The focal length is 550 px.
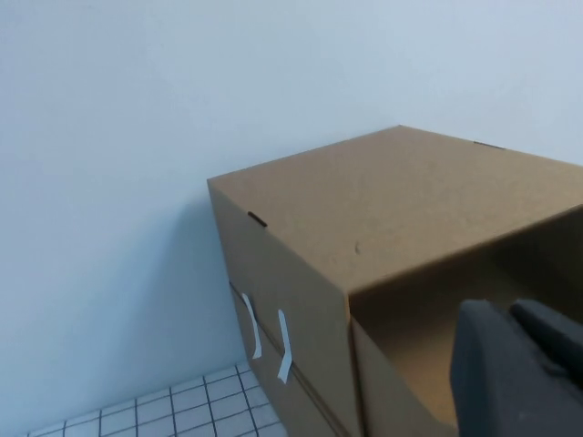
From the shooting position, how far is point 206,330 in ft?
2.441

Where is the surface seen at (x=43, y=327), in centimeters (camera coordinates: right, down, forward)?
(-30.8, 12.8, 68.9)

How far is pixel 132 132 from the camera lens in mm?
621

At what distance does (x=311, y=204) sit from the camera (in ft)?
1.717

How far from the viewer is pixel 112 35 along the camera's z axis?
580 millimetres

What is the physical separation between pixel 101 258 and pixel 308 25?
0.365 meters

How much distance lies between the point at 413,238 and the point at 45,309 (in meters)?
0.479

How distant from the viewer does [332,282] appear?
38.8cm

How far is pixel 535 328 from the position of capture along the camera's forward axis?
10.2cm

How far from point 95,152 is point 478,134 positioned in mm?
480

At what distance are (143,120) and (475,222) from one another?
37.8 cm

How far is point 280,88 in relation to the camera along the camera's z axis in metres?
0.644

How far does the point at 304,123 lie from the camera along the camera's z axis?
0.668 meters

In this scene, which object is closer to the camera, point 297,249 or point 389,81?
point 297,249

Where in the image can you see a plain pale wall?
(137, 137)

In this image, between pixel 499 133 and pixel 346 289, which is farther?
pixel 499 133

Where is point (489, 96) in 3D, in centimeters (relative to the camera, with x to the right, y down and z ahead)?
(25.2, -16.3, 71.8)

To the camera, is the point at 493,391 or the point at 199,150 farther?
the point at 199,150
